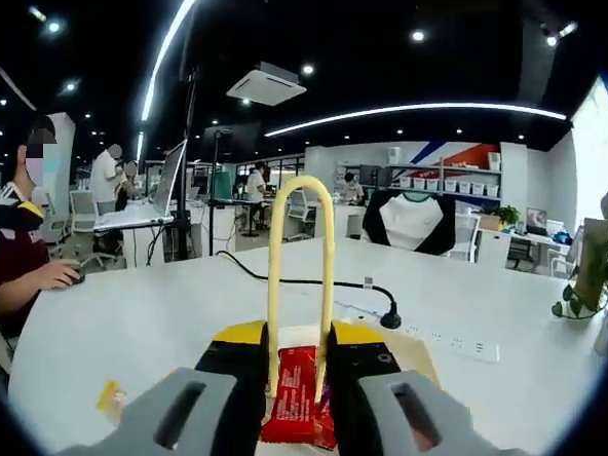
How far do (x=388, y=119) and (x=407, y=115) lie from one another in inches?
19.24

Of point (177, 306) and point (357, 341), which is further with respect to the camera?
point (177, 306)

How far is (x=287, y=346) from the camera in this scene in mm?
239

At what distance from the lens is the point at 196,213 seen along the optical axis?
6.209 feet

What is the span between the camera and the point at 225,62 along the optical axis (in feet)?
7.324

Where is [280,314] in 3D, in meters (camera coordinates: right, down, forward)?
(-0.039, 0.148, 0.346)

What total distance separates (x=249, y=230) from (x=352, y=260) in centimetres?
420.9

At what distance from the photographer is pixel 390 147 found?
500.2cm

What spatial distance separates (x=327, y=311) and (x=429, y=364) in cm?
19.5

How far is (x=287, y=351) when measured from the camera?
0.485 ft

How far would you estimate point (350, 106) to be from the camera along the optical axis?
3778 mm

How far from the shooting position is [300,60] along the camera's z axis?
7.711 ft

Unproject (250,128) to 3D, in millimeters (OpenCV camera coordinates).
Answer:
(-472, -873, 1716)

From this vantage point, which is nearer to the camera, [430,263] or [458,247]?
[430,263]

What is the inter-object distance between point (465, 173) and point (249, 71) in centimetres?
450.2

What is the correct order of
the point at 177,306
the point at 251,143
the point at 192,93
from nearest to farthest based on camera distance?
1. the point at 177,306
2. the point at 192,93
3. the point at 251,143

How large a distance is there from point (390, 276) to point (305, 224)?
3.652 m

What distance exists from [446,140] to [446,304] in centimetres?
528.0

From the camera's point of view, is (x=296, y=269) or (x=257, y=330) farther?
(x=296, y=269)

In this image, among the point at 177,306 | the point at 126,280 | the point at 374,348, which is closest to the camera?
the point at 374,348

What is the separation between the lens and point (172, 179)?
21.79 inches

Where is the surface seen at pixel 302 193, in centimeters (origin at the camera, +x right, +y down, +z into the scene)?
(-2.6, -59.6, 370.1)

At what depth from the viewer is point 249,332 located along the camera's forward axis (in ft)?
0.295
